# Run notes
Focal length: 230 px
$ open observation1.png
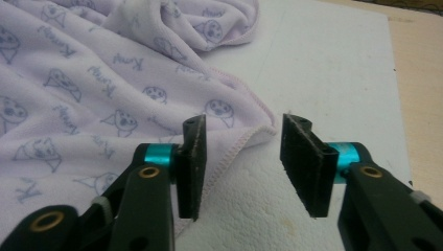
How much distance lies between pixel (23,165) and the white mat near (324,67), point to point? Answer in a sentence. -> It's about 24.3cm.
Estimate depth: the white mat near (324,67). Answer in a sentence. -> Its depth is about 21.9cm.
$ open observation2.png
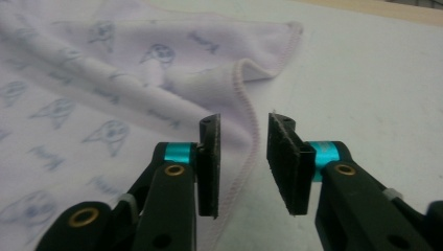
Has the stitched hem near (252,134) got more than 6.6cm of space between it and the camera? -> yes
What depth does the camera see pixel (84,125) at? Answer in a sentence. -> It's about 16.4cm away.
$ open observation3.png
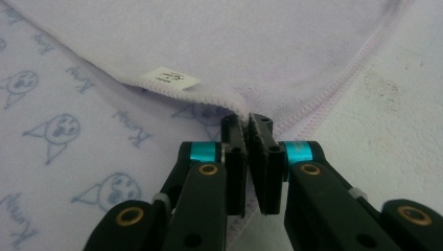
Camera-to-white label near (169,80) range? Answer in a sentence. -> I'd estimate 11.7cm.
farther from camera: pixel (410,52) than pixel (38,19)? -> no
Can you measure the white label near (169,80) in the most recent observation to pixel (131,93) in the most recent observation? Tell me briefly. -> About 2.3cm apart.
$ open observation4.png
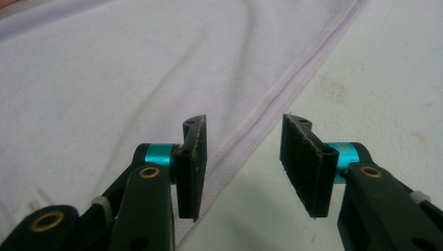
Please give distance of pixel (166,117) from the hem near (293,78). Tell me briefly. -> Estimated: 10.7cm.
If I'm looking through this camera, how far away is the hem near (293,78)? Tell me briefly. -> 18.8cm, roughly.
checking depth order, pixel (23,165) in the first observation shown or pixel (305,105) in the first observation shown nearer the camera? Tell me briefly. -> Pixel (23,165) in the first observation shown, it seems.
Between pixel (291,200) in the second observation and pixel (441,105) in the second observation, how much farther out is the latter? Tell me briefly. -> Estimated 8.3cm.
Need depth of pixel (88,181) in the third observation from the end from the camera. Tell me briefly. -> Roughly 13.9cm from the viewpoint.
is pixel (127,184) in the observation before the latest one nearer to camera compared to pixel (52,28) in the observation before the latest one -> yes
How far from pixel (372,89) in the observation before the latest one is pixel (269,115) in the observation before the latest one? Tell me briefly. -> approx 7.0cm
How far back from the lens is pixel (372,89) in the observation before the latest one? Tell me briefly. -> Looks like 13.0cm.
